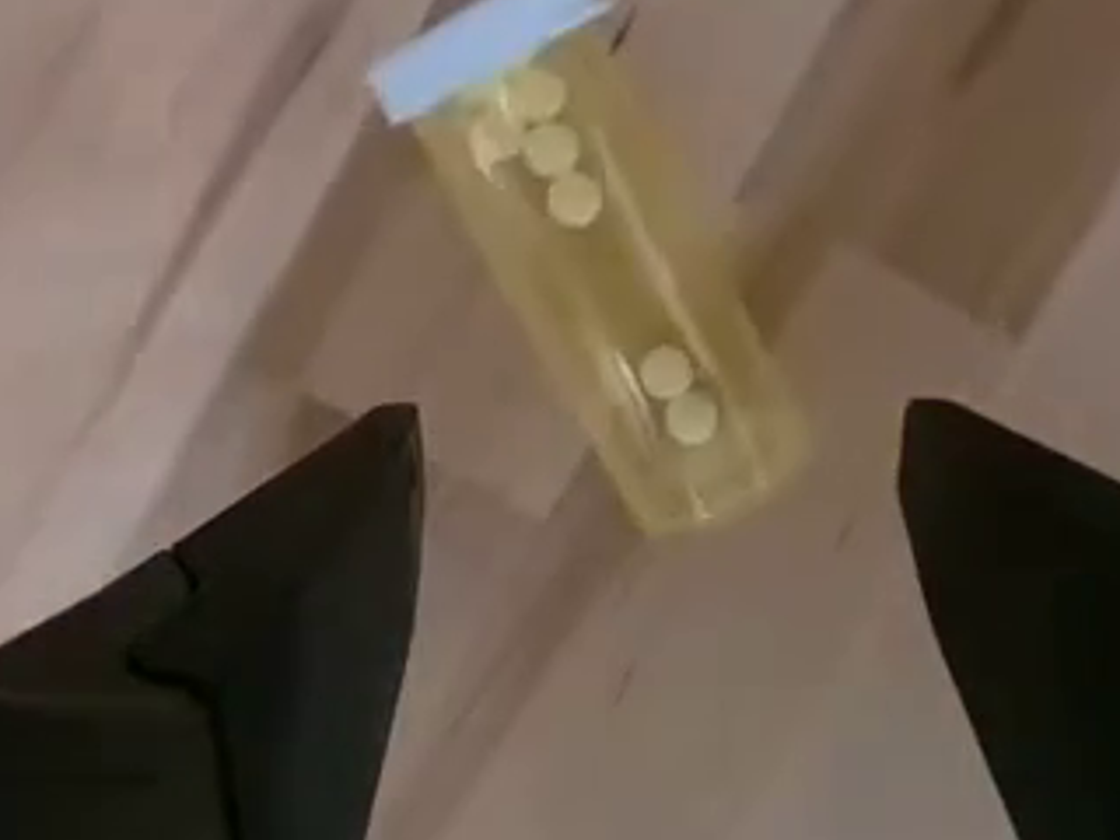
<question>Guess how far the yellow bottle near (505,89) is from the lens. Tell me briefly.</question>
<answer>In this image, the depth of the yellow bottle near (505,89) is roughly 13.5 cm.</answer>
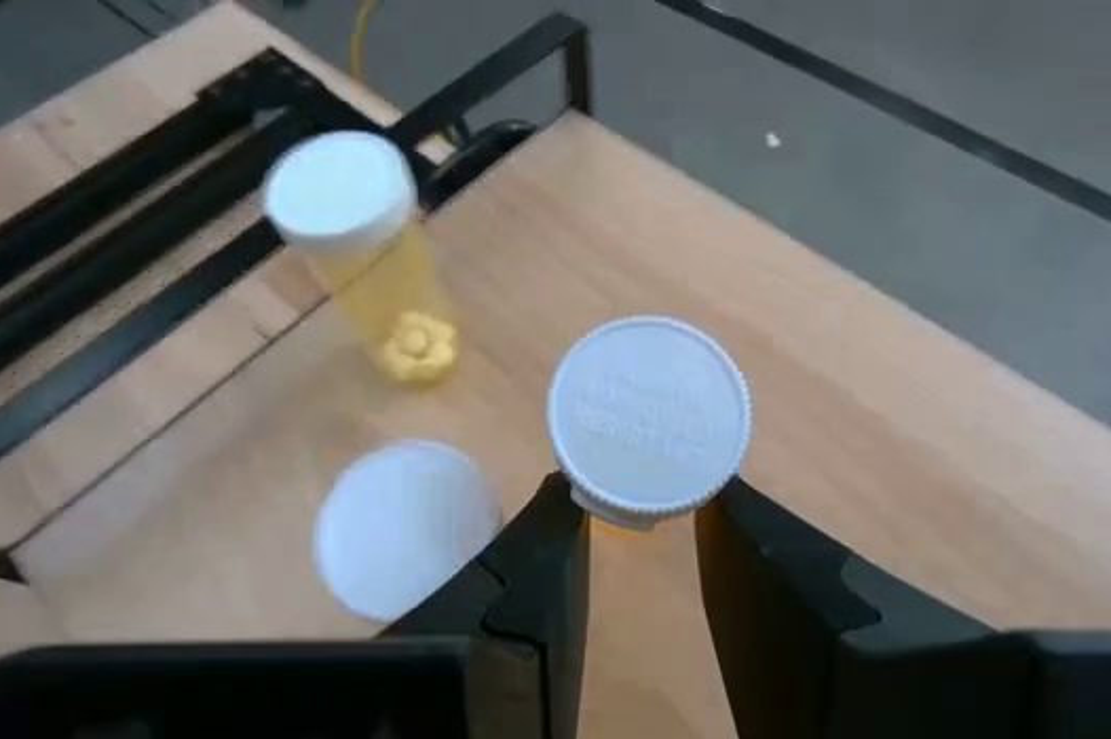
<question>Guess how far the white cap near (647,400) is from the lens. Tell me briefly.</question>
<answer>In this image, the depth of the white cap near (647,400) is roughly 8.8 cm.</answer>
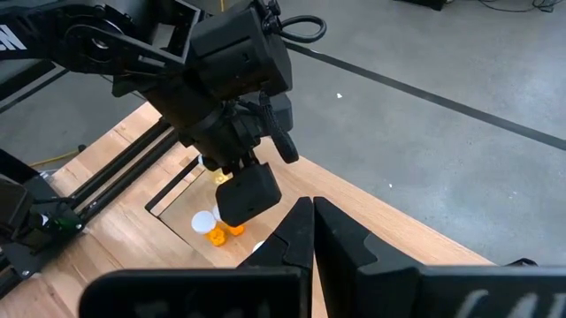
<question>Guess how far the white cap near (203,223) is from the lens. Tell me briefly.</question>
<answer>In this image, the depth of the white cap near (203,223) is roughly 32.7 cm.</answer>
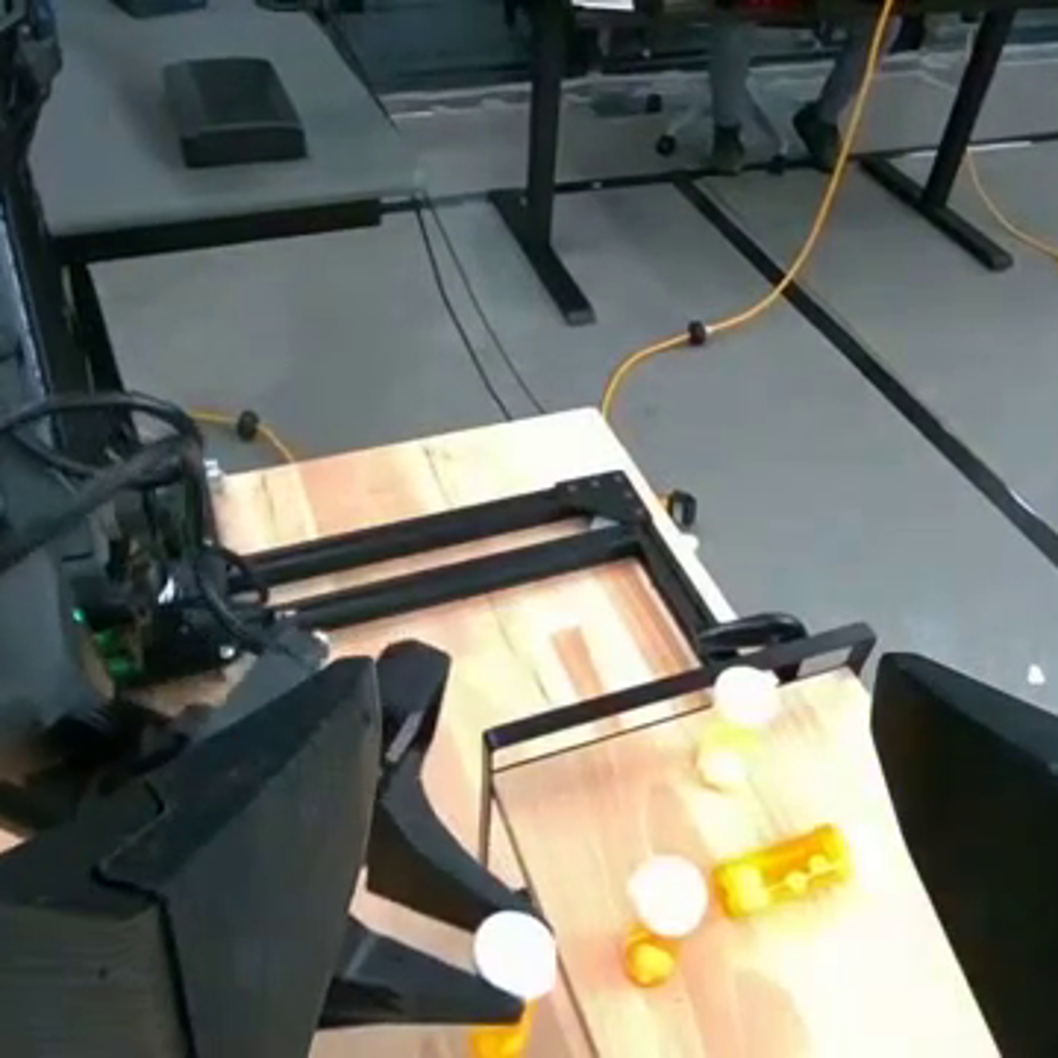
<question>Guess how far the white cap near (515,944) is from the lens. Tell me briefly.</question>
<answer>In this image, the depth of the white cap near (515,944) is roughly 31.1 cm.</answer>
